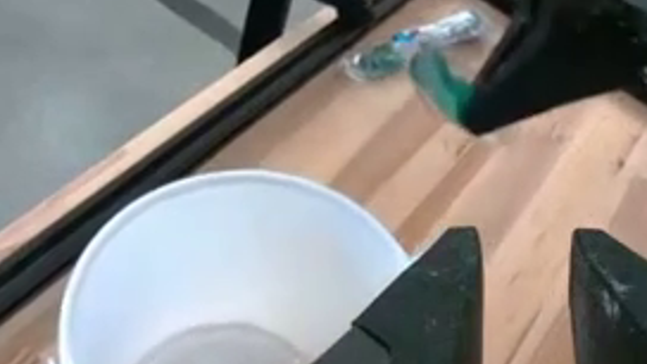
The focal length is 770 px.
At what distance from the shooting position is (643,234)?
56.0 cm

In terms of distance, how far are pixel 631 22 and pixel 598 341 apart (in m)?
0.253

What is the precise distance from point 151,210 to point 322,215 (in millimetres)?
79

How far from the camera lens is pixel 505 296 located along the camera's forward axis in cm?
50.1

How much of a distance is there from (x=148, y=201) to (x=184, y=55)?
153.5 cm

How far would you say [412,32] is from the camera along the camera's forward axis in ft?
2.111

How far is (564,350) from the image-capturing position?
0.484 meters

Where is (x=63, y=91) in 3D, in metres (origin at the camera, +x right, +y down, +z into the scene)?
(-0.529, -0.192, 1.707)

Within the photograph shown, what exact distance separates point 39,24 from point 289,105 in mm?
1417

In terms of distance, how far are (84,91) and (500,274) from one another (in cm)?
137.6

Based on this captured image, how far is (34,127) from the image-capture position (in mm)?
1636

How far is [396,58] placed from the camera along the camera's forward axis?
618mm

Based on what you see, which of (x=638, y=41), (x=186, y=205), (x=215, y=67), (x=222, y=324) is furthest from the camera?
(x=215, y=67)

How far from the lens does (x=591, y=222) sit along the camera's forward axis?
1.826 ft

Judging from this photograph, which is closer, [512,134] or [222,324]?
[222,324]

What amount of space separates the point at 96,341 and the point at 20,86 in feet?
4.775

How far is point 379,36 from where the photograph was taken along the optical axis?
0.635m

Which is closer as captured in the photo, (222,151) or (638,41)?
(638,41)

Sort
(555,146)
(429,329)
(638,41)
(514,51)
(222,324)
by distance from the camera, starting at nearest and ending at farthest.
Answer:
(429,329)
(638,41)
(514,51)
(222,324)
(555,146)

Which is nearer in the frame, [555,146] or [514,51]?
[514,51]

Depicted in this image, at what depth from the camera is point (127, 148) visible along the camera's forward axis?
50.9cm

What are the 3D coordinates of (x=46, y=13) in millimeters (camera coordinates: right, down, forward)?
(-611, -384, 1842)

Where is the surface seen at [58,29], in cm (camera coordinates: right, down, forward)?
(-57.7, -34.2, 181.9)
